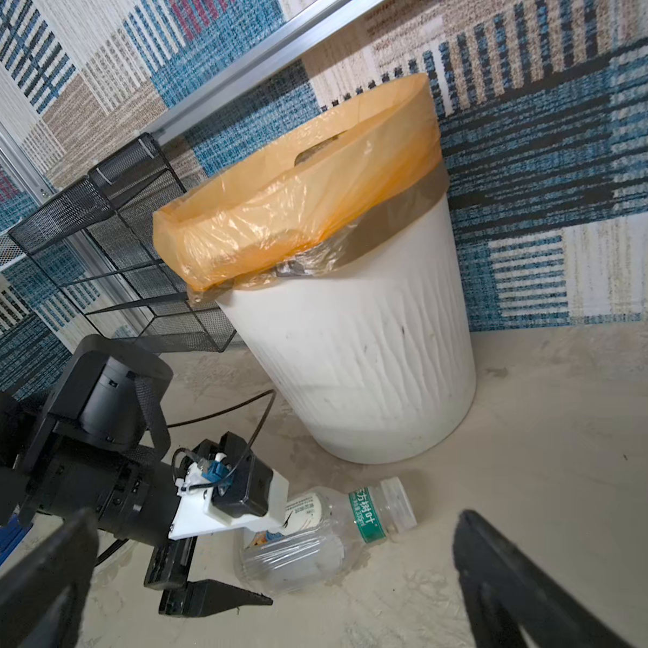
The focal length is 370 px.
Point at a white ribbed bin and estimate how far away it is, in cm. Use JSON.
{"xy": [357, 338], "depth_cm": 28.7}
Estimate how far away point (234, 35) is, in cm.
41.7
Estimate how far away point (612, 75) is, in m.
0.305
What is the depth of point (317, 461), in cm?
43.2
